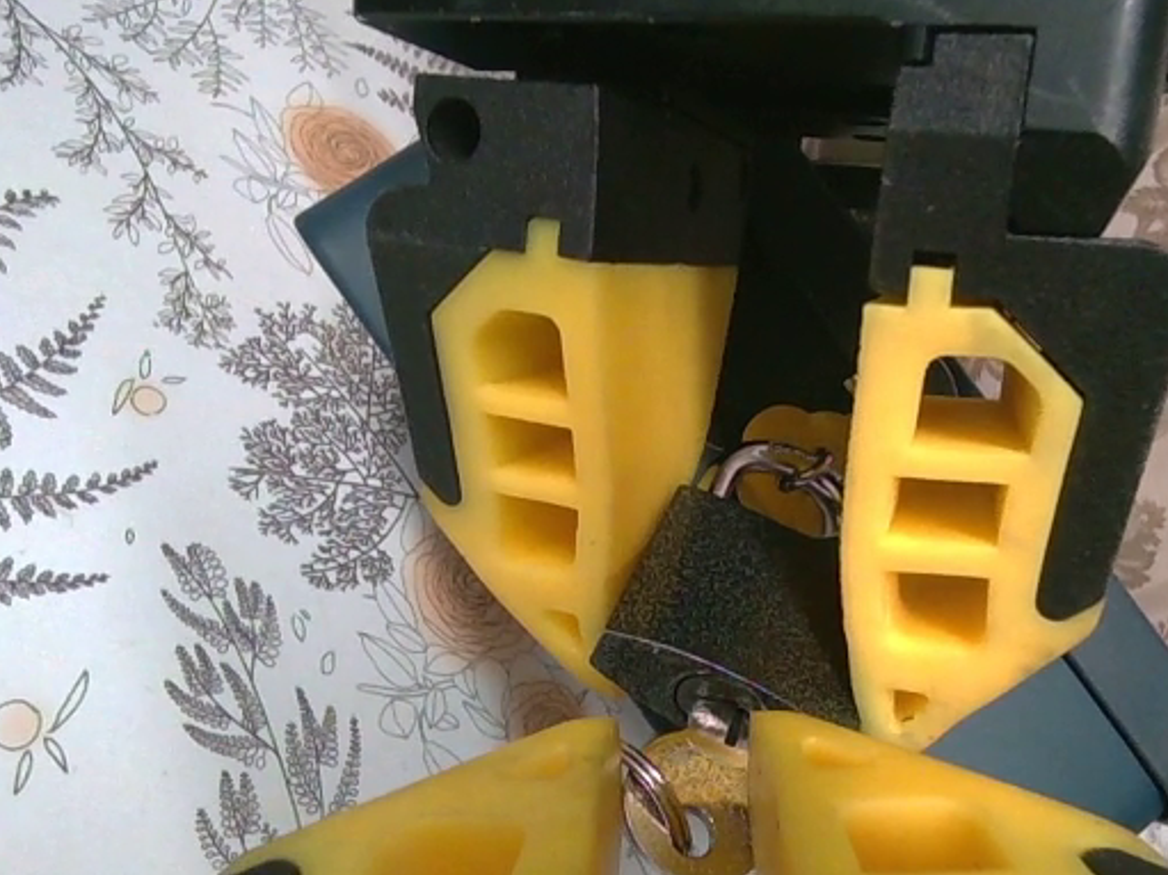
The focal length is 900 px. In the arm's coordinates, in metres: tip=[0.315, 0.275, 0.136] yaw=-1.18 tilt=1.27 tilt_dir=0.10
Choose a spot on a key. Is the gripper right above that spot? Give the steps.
Key: pixel (709, 812)
Going straight down, the gripper lands at: (658, 770)
Offset right in the image ≈ 0.006 m
Offset up in the image ≈ -0.004 m
Image right, in the arm's axes = (cos(yaw), sin(yaw)) = (cos(-1.18), sin(-1.18)) = (0.381, -0.925)
Image up, in the arm's axes = (-sin(yaw), cos(yaw)) = (0.925, 0.381)
Move = offset right * image right + offset up * image up = 0.006 * (0.381, -0.925) + (-0.004) * (0.925, 0.381) = (-0.001, -0.007) m
Goal = tip + move = (0.315, 0.275) + (-0.001, -0.007) = (0.314, 0.268) m
Length of the move = sqrt((-0.001)^2 + (-0.007)^2) = 0.007 m
Lined up (within 0.02 m)? 0.007 < 0.02, so yes
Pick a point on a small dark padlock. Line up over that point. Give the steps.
Small dark padlock: pixel (728, 599)
Going straight down, the gripper lands at: (658, 770)
Offset right in the image ≈ 0.004 m
Offset up in the image ≈ 0.019 m
Image right, in the arm's axes = (cos(yaw), sin(yaw)) = (cos(-1.18), sin(-1.18)) = (0.381, -0.925)
Image up, in the arm's axes = (-sin(yaw), cos(yaw)) = (0.925, 0.381)
Move = offset right * image right + offset up * image up = 0.004 * (0.381, -0.925) + 0.019 * (0.925, 0.381) = (0.019, 0.004) m
Goal = tip + move = (0.315, 0.275) + (0.019, 0.004) = (0.334, 0.279) m
Length of the move = sqrt(0.019^2 + 0.004^2) = 0.019 m
Lined up before moving (within 0.02 m)? 0.019 < 0.02, so yes
